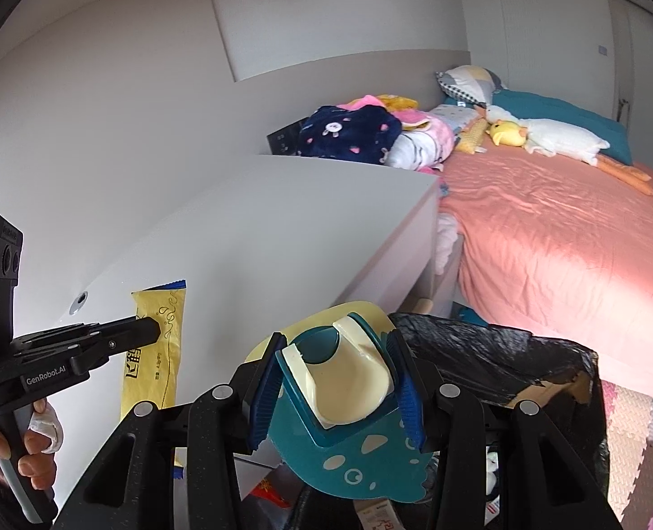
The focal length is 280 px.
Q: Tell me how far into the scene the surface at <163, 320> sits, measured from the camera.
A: It's 6.9 in away.
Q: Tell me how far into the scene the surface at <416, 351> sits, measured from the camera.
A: It's 13.9 in away.
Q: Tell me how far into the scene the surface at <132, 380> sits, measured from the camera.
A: It's 5.7 in away.
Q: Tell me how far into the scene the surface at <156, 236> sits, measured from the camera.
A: It's 19.5 in away.
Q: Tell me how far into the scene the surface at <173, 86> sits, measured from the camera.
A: It's 17.6 in away.
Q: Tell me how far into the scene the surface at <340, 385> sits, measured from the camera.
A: It's 3.1 in away.
